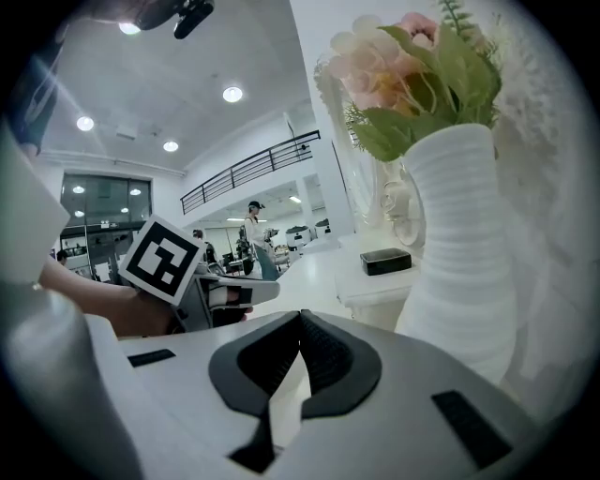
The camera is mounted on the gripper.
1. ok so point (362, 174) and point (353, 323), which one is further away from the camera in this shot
Point (362, 174).
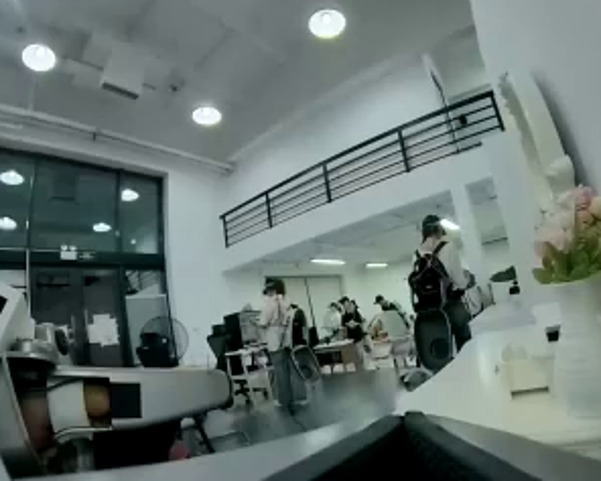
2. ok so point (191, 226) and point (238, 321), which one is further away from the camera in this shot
Point (191, 226).
